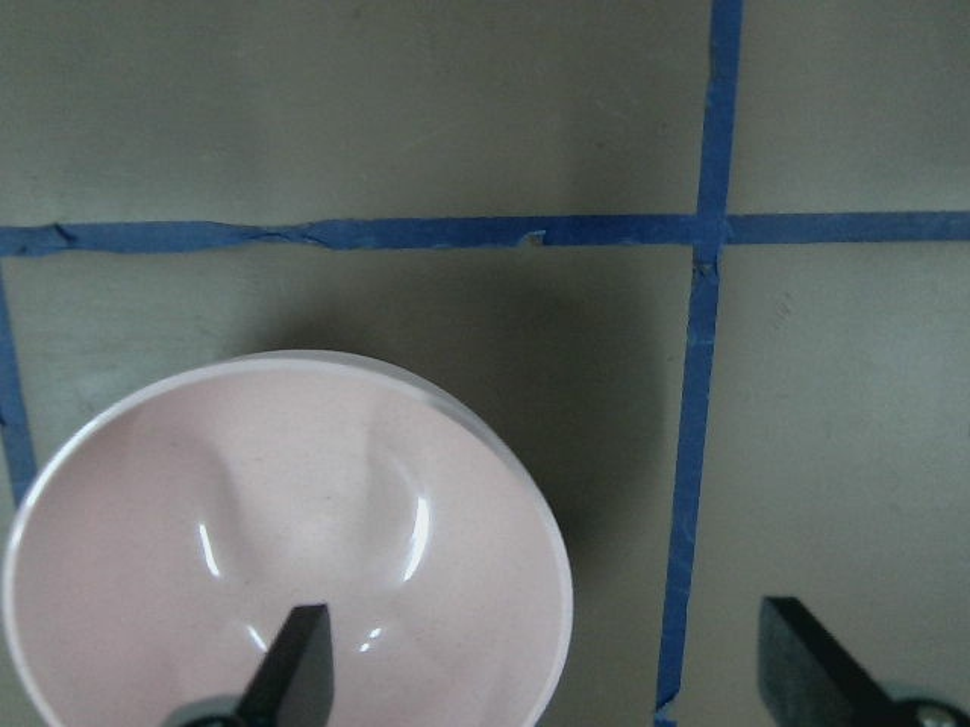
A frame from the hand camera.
How far does the arm still need to advance before the fingertips are even with the bowl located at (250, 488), in m? Just the number.
0.09
Can you confirm the jaws are lined up with the bowl to within 0.05 m? (yes/no)
No.
